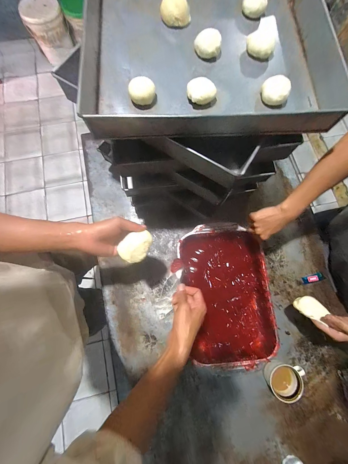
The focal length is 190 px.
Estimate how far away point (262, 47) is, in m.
0.38
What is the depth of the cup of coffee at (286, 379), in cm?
55.5
